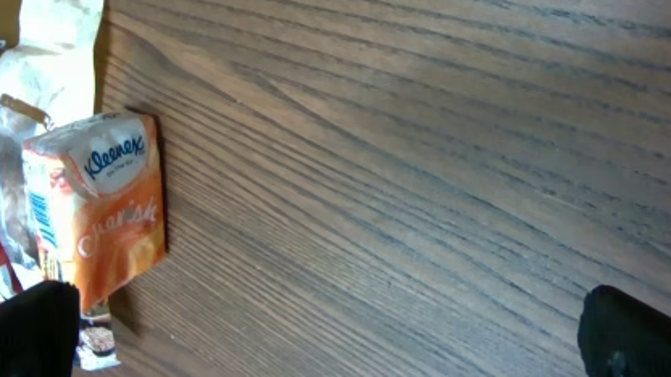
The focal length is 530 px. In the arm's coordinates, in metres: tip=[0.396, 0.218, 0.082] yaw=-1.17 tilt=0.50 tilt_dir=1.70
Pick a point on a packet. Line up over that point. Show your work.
Packet: at (91, 163)
Spot straight below the gripper: (461, 156)
Offset right in the image: about -0.136 m
Offset up in the image: about -0.016 m
Image right, in the arm's axes = (cos(yaw), sin(yaw)) = (cos(-1.17), sin(-1.17)) = (0.390, -0.921)
Image up, in the arm's axes = (-sin(yaw), cos(yaw)) = (0.921, 0.390)
Move = offset right * image right + offset up * image up = -0.136 * (0.390, -0.921) + (-0.016) * (0.921, 0.390) = (-0.068, 0.119) m
Goal = tip + move = (0.396, 0.218) + (-0.068, 0.119) = (0.328, 0.337) m
Length of the move = sqrt((-0.068)^2 + 0.119^2) = 0.137 m
Lined up to begin with (within 0.02 m)? 0.137 >= 0.02, so no
